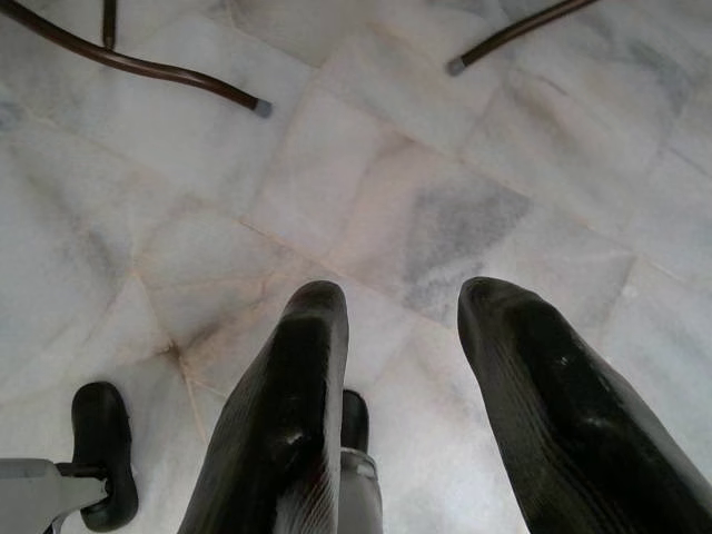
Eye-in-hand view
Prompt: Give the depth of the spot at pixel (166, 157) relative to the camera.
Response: Looks like 72.7 cm.

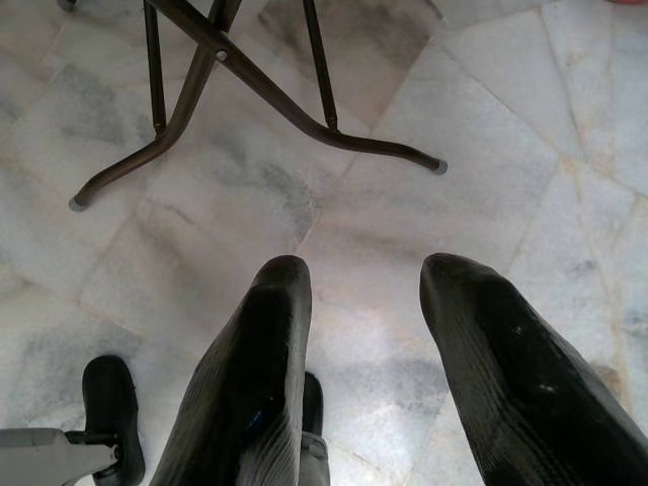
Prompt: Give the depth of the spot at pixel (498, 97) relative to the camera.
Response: Looks like 80.2 cm.

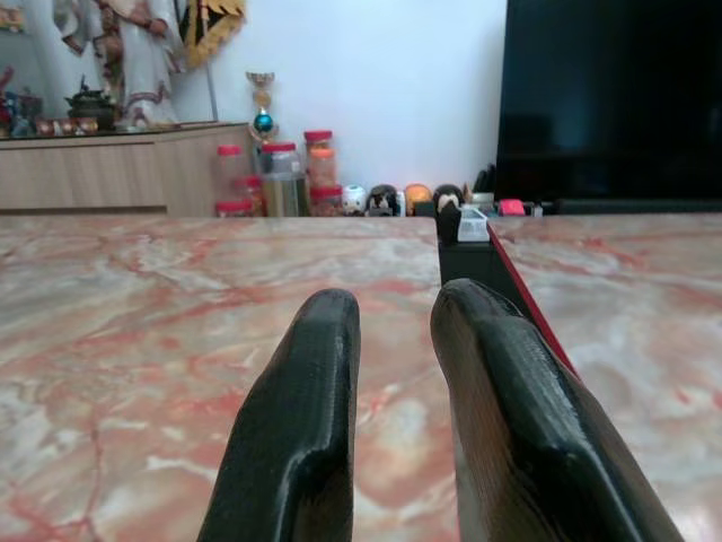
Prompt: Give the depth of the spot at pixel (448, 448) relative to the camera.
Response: Looks like 29.3 cm.

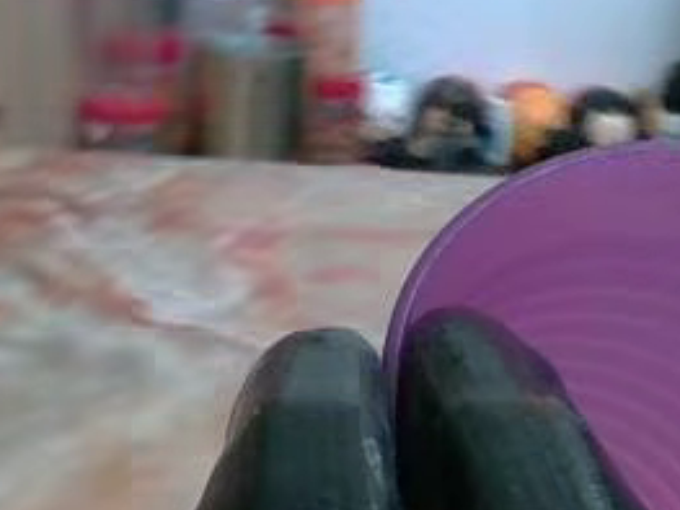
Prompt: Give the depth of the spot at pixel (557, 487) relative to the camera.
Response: Looks like 6.7 cm.

